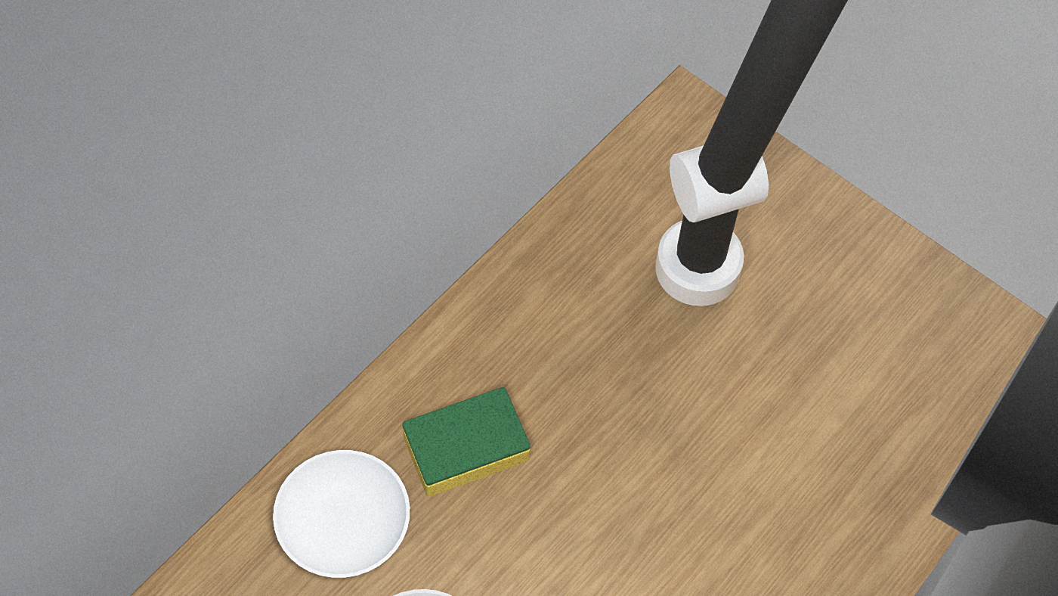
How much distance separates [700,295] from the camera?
1.525 metres

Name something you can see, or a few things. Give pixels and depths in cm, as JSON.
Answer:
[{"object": "bowl", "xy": [341, 513], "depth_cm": 143.4}]

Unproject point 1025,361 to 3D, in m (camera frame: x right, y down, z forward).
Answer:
(0.197, 0.025, 0.663)

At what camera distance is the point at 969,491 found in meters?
0.676

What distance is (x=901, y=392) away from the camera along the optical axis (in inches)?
59.41

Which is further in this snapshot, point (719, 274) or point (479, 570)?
point (719, 274)

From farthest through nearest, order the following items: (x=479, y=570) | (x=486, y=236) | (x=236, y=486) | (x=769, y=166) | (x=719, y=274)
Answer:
(x=486, y=236)
(x=236, y=486)
(x=769, y=166)
(x=719, y=274)
(x=479, y=570)

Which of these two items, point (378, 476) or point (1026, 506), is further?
point (378, 476)

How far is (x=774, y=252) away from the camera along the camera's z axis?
1577 millimetres

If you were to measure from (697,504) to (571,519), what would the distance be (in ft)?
0.363

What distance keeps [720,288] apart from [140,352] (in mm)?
1036

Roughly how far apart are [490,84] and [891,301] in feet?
3.560

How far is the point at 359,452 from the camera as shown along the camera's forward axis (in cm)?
143.3

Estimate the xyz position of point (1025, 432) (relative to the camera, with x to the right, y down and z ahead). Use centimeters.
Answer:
(19.5, 5.3, 65.8)

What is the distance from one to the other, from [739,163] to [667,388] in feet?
0.831

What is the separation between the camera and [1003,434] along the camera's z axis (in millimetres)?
661

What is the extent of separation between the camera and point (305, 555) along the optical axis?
140.6 centimetres

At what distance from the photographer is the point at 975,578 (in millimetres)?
671
